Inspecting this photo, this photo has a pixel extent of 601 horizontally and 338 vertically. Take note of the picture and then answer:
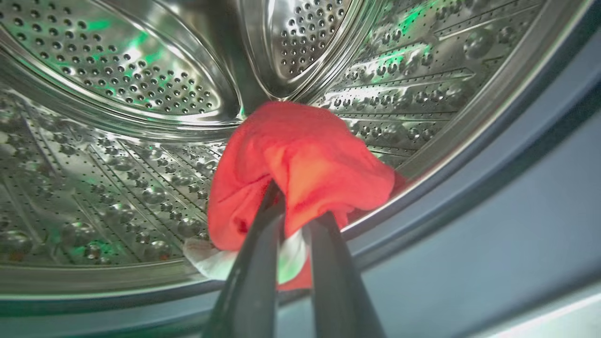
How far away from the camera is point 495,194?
0.135m

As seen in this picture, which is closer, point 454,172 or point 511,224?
point 511,224

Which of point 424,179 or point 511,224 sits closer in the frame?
point 511,224

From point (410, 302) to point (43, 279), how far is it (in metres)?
0.214

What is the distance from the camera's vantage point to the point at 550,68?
0.117 metres

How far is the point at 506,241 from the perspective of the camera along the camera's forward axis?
124 mm

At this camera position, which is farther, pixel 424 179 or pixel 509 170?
pixel 424 179

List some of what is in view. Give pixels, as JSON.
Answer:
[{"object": "steel drum", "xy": [117, 164]}, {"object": "red cloth", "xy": [305, 145]}]

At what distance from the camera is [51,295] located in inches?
4.61

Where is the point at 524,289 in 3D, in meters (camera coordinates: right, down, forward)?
(0.117, 0.065, 0.112)

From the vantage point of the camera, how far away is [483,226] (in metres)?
0.135

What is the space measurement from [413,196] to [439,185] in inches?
0.77

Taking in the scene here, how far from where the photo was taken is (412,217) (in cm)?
17.0

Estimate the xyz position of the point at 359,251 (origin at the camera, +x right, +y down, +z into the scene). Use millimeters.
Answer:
(48, 70, 180)

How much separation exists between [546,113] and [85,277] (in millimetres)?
285

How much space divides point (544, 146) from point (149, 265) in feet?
0.839

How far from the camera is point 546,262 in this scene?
10.8 centimetres

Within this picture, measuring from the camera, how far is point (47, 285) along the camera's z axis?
0.118 m
